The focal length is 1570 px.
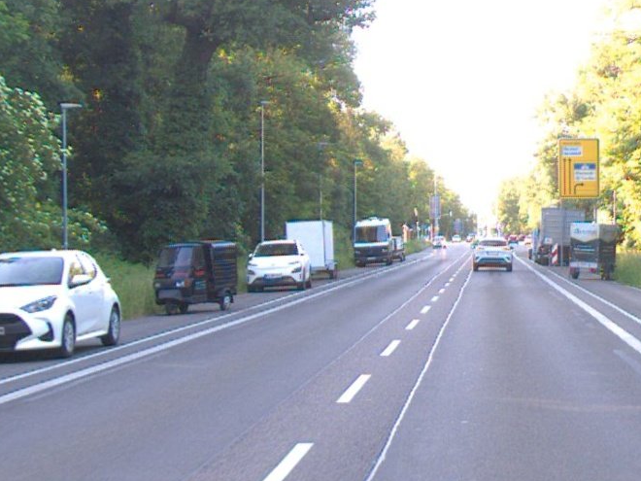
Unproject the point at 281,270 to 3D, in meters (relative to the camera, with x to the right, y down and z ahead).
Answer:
(-1.21, 0.90, 49.84)

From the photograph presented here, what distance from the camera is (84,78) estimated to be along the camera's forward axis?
66.3 meters

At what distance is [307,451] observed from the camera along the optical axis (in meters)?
11.5

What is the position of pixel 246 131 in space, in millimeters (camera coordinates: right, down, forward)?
(-3630, -5143, 78901)

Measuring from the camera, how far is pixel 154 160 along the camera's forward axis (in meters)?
62.4

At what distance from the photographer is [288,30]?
62.8 meters

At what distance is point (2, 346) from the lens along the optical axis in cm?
2241

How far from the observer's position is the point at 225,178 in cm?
7625

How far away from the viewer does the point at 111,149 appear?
6734 cm

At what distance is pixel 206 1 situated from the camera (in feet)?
191

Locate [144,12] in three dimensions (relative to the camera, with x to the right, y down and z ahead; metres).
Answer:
(-7.29, -9.13, 67.13)

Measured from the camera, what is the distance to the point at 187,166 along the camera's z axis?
62.6m
